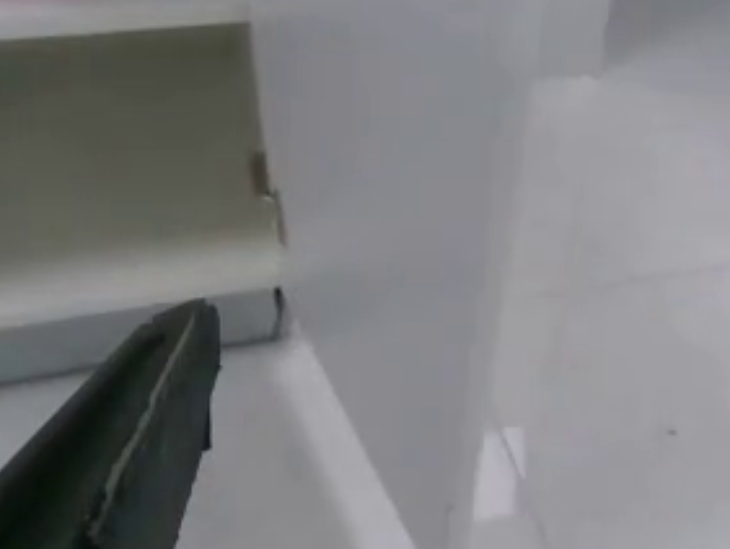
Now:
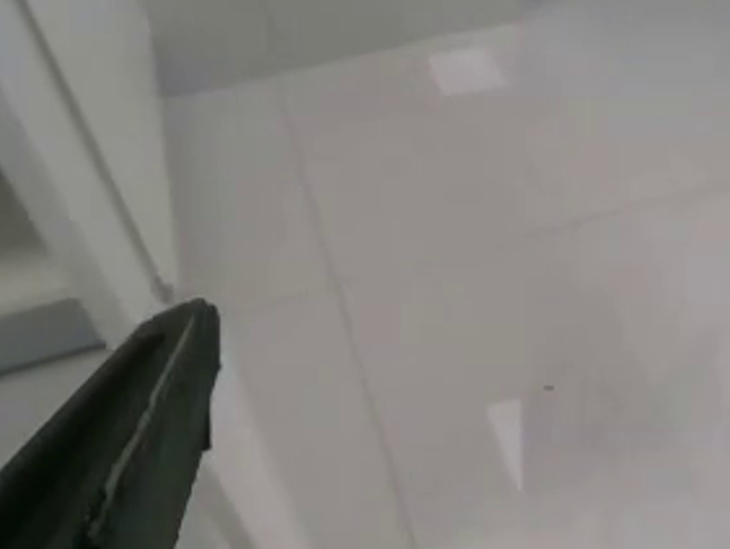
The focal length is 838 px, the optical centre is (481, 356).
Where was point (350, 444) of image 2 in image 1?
[487, 470]
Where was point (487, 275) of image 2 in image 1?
[601, 318]
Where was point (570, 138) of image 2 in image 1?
[664, 196]
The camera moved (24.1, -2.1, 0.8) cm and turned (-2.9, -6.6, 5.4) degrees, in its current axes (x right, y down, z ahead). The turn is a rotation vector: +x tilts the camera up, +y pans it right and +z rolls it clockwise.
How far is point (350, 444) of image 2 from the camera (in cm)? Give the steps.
In image 1: (487, 470)
Lens distortion: small
Corrected for the turn = (487, 470) rotated by (2.9, 6.6, -5.4) degrees = (592, 422)
Disparity in x = 592 - 350 = 242 px
Pixels from centre = 592 - 481 = 111 px
Depth = (focal length × move right - pixels from centre × move ahead) / disparity = (838 × 24.1 - 111 × 0.8) / 242 = (20195.8 - 88.8) / 242 = 20107 / 242 = 83.1 cm
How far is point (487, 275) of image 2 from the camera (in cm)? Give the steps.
In image 1: (601, 318)
Lens distortion: small
Corrected for the turn = (601, 318) rotated by (2.9, 6.6, -5.4) degrees = (696, 258)
Disparity in x = 696 - 487 = 209 px
Pixels from centre = 696 - 481 = 215 px
Depth = (focal length × move right - pixels from centre × move ahead) / disparity = (838 × 24.1 - 215 × 0.8) / 209 = (20195.8 - 172) / 209 = 20023.8 / 209 = 95.8 cm
